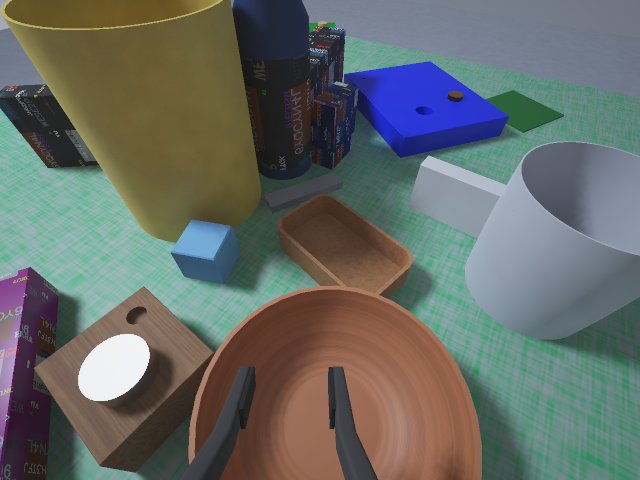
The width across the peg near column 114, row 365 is 36 millimeters.
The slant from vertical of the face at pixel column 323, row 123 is 0°.
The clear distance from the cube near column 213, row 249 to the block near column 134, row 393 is 34 millimeters.
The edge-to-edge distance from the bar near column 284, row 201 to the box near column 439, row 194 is 74 millimeters.
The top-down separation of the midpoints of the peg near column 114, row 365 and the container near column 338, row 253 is 176 millimeters.
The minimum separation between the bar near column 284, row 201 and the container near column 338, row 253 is 23 millimeters.
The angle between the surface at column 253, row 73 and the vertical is 0°.
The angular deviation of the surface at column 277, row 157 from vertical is 0°.
